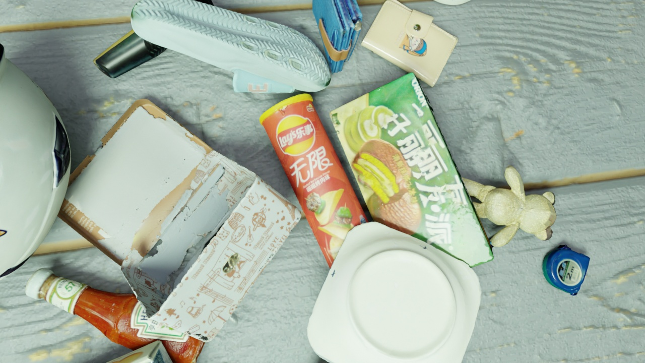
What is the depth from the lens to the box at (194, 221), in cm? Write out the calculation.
Edge pixels: (83, 161), (253, 284)
True span across the view ≈ 24.4 cm
Apparent span = √((253 - 83)² + (284 - 161)²) = 210 px
Focal length ≈ 460 px
Distance from the camera = focal length × true span / apparent span = 460 × 24.4 / 210 = 53.4 cm
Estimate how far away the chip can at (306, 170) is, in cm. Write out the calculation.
Edge pixels: (275, 104), (342, 243)
True span across the view ≈ 19.1 cm
Apparent span = √((342 - 275)² + (243 - 104)²) = 154 px
Distance from the camera = focal length × true span / apparent span = 460 × 19.1 / 154 = 57.1 cm
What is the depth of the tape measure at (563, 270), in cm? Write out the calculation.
Edge pixels: (544, 257), (584, 278)
True span across the view ≈ 6.0 cm
Apparent span = √((584 - 544)² + (278 - 257)²) = 45 px
Distance from the camera = focal length × true span / apparent span = 460 × 6.0 / 45 = 61.3 cm
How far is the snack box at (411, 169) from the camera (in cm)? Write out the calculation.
Edge pixels: (390, 81), (470, 266)
True span across the view ≈ 24.7 cm
Apparent span = √((470 - 390)² + (266 - 81)²) = 202 px
Distance from the camera = focal length × true span / apparent span = 460 × 24.7 / 202 = 56.2 cm
